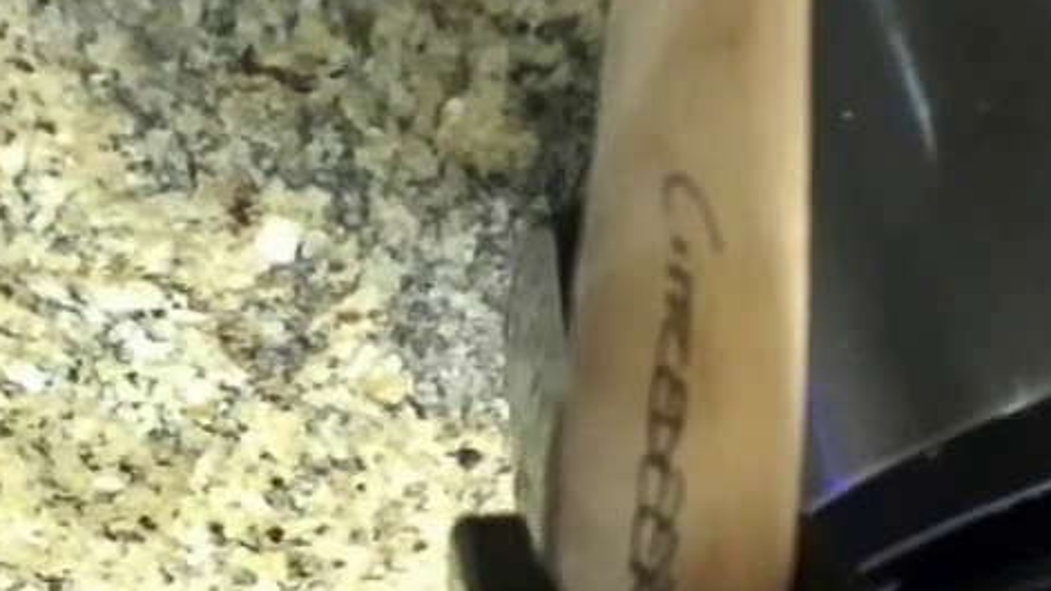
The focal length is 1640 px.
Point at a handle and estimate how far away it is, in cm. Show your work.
Position in the image: (679, 431)
Edge pixels: (578, 253), (807, 276)
Size in the image = √((807 - 578)² + (276 - 253)²) = 230 px
Physical size ≈ 2.1 cm
Depth = focal length × physical size / size in the image = 1640 × 2.1 / 230 = 15.0 cm
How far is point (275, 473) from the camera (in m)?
0.531
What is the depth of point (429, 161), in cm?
43.4
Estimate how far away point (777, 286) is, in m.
0.146
